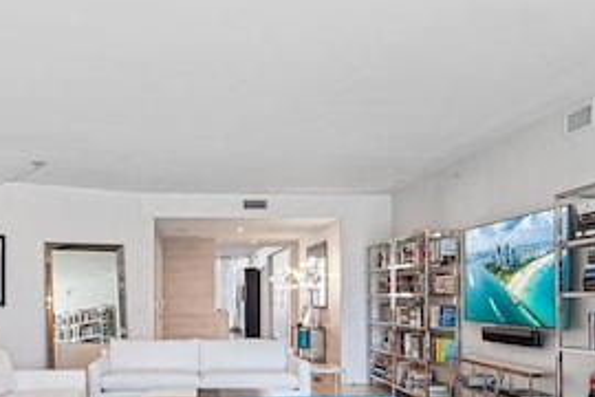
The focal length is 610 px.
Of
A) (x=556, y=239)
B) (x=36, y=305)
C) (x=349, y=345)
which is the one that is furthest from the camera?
(x=349, y=345)

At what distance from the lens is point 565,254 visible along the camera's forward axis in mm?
4500

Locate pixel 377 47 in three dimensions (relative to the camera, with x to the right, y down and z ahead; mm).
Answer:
(418, -812, 3708)

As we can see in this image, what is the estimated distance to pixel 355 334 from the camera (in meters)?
8.28

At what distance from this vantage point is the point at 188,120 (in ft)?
16.2

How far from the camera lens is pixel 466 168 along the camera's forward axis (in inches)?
255

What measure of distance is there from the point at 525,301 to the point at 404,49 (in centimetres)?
237

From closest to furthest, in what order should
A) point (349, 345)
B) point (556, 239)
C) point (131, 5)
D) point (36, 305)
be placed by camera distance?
1. point (131, 5)
2. point (556, 239)
3. point (36, 305)
4. point (349, 345)

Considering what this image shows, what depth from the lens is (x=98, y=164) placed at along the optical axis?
629 cm

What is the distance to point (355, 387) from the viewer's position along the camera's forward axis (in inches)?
311

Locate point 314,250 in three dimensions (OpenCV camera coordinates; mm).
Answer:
(238, 954, 10753)

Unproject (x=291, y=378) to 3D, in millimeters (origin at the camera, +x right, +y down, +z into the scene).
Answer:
(-65, 1762, 5768)

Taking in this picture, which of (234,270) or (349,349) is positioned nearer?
(349,349)

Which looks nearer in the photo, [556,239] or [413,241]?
[556,239]

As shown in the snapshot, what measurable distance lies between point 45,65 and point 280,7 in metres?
1.53

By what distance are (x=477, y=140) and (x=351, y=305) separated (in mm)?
3278

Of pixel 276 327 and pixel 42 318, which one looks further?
pixel 276 327

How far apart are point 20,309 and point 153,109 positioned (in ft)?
12.4

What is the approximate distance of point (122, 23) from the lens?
321 centimetres

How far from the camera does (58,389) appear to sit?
4.66 m

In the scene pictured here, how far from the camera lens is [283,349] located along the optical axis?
6266mm

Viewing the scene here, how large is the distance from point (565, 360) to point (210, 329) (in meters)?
7.62

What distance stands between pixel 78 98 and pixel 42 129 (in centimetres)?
91
